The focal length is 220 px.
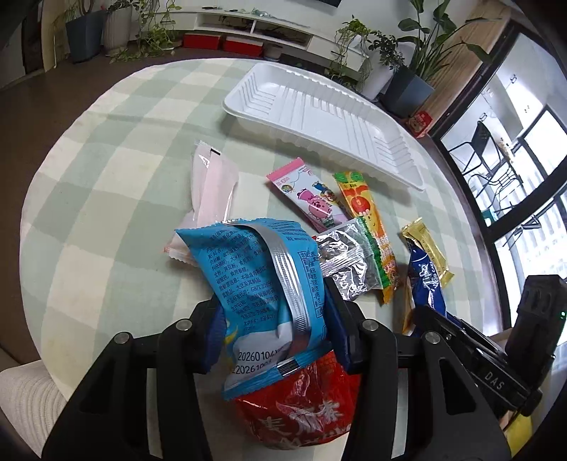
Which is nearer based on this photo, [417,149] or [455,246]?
[455,246]

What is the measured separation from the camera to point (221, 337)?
0.286 ft

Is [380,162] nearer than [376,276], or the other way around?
[376,276]

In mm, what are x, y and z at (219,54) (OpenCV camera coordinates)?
(-526, -1560, 1480)

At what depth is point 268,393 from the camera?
3.73 inches

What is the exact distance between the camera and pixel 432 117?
1804mm

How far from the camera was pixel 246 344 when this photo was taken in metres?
0.090

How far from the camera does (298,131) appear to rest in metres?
0.223

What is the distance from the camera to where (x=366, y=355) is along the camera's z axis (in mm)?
63

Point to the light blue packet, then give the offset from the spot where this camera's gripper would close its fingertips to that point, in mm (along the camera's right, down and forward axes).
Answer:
(259, 280), offset (-8, -10, -35)

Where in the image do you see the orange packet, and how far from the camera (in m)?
(369,220), 0.200 m

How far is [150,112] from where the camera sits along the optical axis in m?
0.216

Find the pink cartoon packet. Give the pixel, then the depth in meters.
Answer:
(308, 195), 0.205 meters

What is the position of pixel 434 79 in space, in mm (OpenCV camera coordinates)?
(1751, -1616, 1512)

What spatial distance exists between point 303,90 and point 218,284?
0.384 meters

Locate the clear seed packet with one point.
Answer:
[351, 262]

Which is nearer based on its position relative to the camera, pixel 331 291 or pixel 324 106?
pixel 331 291

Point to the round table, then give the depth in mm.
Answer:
[106, 149], 170 mm

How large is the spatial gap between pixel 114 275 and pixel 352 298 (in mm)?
188

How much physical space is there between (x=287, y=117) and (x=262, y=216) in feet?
0.591

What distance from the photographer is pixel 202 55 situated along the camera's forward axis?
139.5 centimetres

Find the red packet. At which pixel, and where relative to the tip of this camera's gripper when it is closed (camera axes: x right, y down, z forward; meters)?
[301, 408], offset (0.014, 0.069, -0.040)

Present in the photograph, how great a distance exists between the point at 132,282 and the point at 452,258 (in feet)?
1.368
